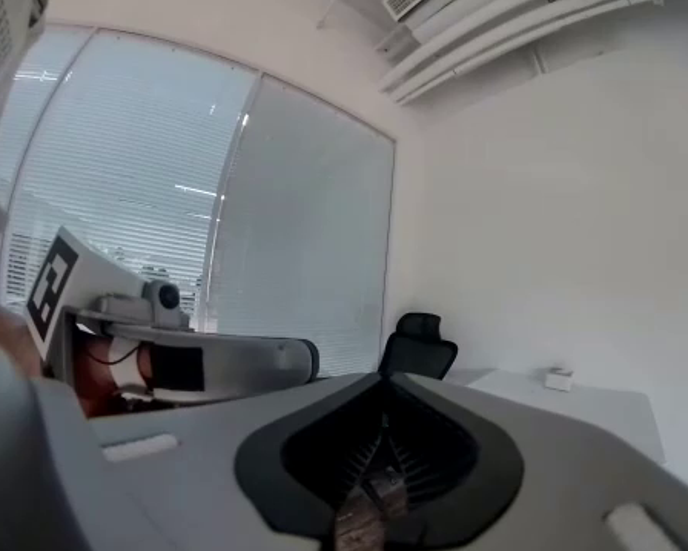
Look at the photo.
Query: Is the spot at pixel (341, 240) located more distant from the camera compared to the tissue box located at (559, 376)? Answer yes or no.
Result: yes
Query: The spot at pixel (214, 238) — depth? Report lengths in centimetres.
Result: 113 centimetres
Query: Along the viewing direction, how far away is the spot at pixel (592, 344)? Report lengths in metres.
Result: 0.74 metres
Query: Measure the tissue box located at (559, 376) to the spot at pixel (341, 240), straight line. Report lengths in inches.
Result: 57 inches
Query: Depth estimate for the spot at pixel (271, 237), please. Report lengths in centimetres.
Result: 127 centimetres
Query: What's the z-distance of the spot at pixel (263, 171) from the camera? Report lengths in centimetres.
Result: 122 centimetres
